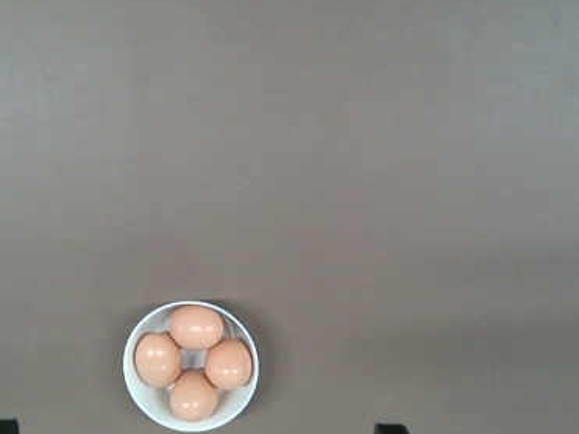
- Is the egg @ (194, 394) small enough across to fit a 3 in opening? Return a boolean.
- true
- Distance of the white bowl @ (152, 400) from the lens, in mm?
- 544 mm or so.
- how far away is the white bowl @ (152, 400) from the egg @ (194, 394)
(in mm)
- I get 45 mm.
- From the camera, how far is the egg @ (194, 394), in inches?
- Its depth is about 20.7 in.
